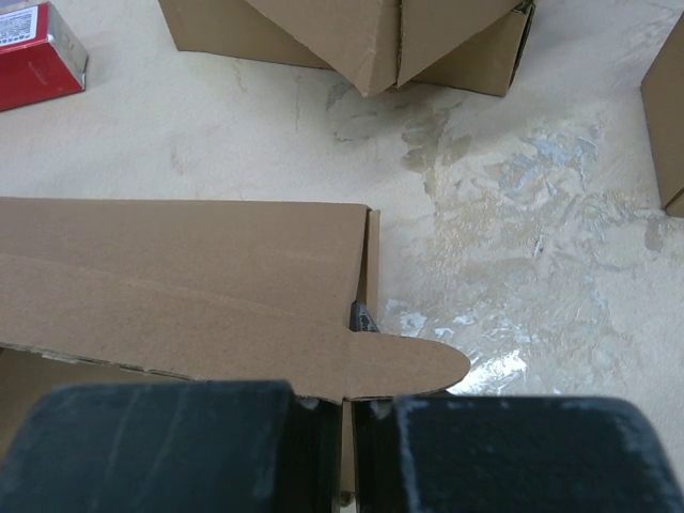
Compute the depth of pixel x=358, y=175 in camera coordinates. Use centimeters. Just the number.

26.2

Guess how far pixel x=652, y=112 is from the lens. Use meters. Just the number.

0.254

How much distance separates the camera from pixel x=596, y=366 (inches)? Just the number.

7.8

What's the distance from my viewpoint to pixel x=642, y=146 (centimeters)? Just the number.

25.2

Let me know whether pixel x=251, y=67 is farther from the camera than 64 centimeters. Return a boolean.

False

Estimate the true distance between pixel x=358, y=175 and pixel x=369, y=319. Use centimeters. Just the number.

15.2

